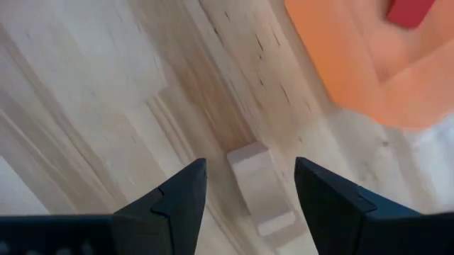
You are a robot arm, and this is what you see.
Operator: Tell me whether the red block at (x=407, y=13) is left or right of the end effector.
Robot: Right
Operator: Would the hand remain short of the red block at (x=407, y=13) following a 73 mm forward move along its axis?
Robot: Yes
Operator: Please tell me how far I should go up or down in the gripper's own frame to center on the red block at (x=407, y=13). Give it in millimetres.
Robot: Up: 78 mm
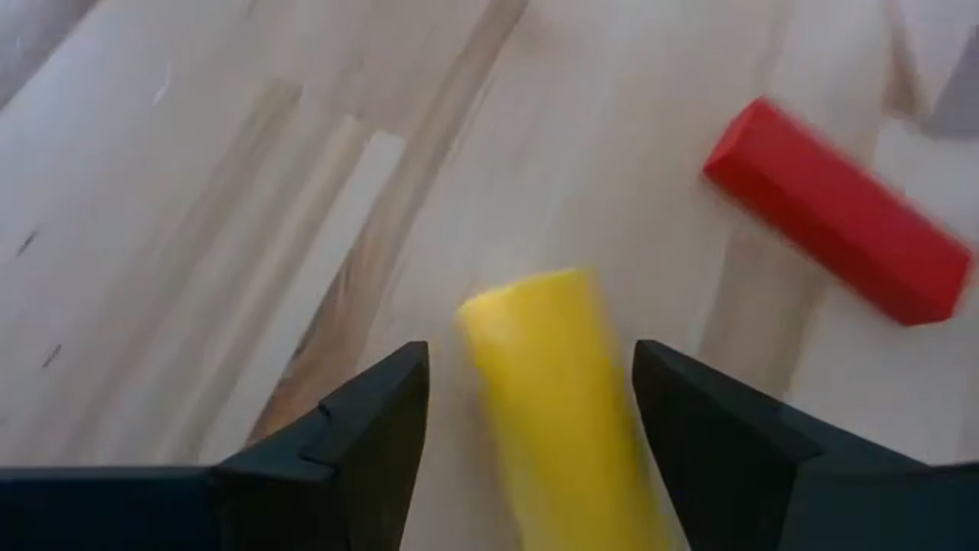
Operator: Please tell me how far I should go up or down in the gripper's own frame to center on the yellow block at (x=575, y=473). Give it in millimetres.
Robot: Down: 16 mm
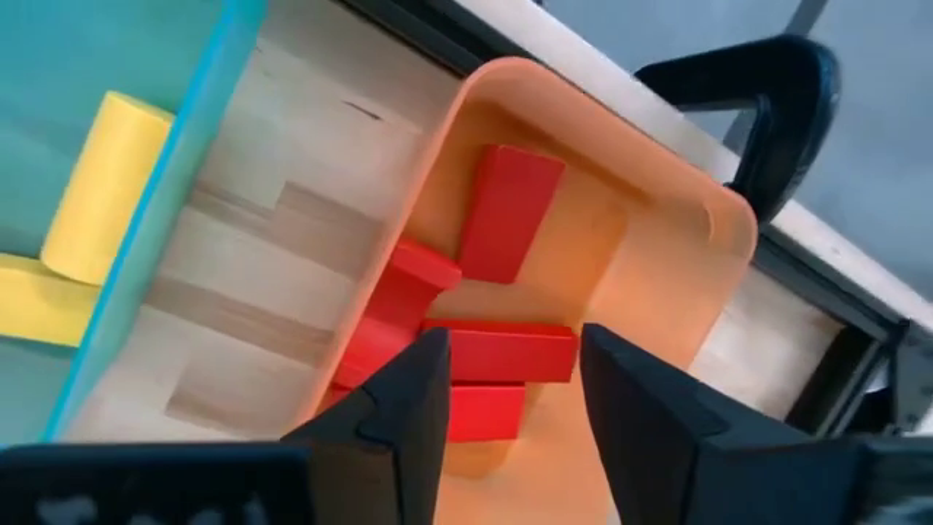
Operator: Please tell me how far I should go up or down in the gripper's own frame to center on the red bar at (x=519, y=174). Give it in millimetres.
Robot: Up: 23 mm
